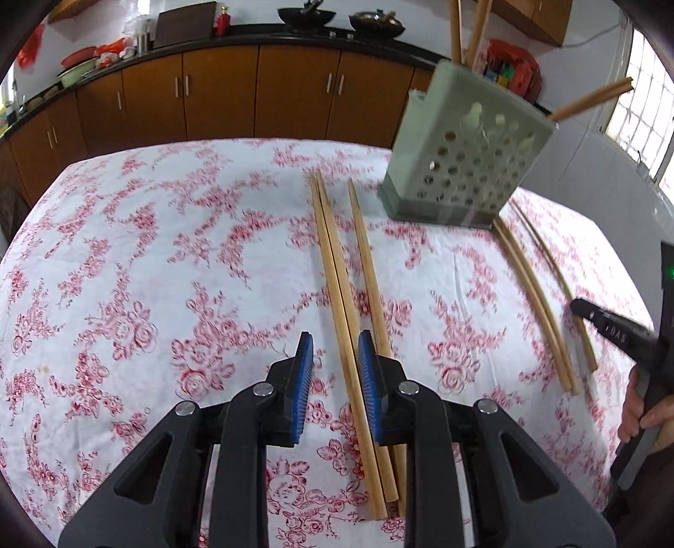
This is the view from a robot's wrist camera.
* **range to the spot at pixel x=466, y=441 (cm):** 6.3
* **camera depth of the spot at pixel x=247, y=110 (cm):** 104.5
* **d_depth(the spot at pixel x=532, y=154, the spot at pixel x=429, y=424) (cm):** 10.7
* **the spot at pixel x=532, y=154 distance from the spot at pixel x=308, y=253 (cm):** 21.9
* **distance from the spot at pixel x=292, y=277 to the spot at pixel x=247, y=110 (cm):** 126.3
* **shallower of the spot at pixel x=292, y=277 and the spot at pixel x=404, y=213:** spot at pixel x=292, y=277
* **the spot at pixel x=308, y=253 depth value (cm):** 17.9
